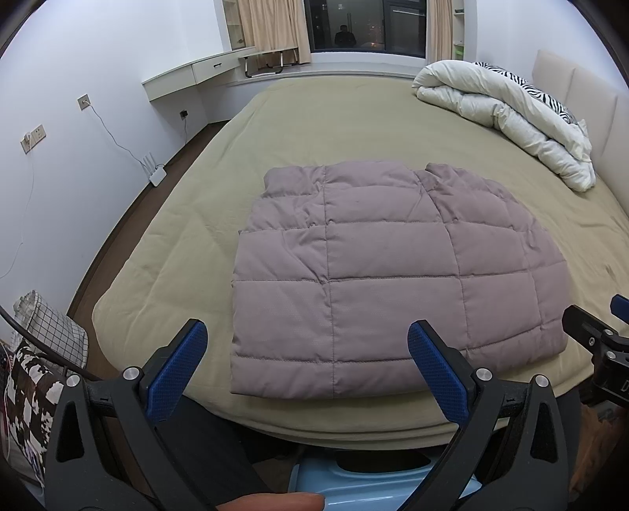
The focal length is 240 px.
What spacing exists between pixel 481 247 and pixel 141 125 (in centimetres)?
207.9

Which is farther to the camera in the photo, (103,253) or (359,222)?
(103,253)

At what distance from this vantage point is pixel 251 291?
24.7cm

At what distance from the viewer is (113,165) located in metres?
1.20

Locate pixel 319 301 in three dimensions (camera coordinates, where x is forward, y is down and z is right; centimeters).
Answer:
(22.8, 4.4, 1.1)

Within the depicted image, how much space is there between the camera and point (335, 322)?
0.21 metres

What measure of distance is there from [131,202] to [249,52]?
181.0cm

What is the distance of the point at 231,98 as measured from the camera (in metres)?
2.03

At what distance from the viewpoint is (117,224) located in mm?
1360

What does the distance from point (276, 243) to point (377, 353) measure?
6.42 inches

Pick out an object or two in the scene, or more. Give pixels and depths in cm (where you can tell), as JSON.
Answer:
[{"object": "olive bed", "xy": [354, 122]}, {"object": "wall shelf", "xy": [197, 75], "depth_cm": 122.1}]

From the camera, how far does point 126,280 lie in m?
0.31

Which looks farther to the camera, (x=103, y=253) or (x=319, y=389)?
(x=103, y=253)

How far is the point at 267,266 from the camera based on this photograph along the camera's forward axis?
0.26 m

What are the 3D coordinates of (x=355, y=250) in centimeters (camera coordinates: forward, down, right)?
(25.7, -0.5, 5.1)

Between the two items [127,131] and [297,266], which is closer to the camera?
[297,266]

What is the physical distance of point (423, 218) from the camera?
27.3cm

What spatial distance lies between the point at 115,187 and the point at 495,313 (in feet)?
6.44
